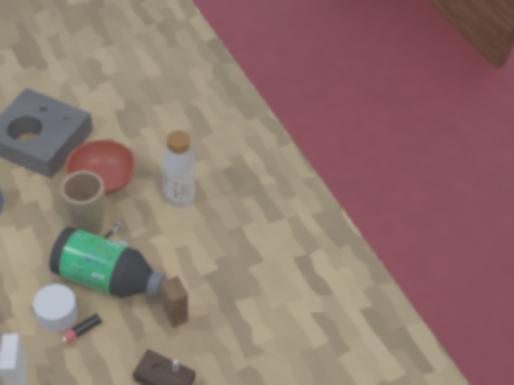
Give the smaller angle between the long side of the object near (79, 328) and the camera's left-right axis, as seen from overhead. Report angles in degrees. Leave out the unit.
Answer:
40
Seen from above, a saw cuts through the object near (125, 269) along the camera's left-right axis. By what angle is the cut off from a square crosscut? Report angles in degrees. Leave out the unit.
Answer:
74
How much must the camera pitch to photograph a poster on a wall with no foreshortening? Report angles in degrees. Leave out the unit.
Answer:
50
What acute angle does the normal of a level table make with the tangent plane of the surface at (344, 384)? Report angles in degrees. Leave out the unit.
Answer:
90
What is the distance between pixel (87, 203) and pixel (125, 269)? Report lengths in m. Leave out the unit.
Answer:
0.101
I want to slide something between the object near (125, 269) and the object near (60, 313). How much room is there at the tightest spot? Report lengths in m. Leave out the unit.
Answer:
0.014
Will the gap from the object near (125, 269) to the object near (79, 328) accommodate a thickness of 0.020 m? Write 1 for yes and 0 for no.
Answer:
1
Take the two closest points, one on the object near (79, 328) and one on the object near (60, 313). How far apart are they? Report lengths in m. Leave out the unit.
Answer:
0.007
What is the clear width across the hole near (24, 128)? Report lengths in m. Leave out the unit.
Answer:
0.051
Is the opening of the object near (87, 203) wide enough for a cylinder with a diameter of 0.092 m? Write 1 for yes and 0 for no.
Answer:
0
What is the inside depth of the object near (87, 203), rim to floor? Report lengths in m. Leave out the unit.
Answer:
0.081
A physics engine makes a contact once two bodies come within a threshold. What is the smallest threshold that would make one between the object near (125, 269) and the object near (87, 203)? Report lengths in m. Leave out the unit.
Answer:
0.011
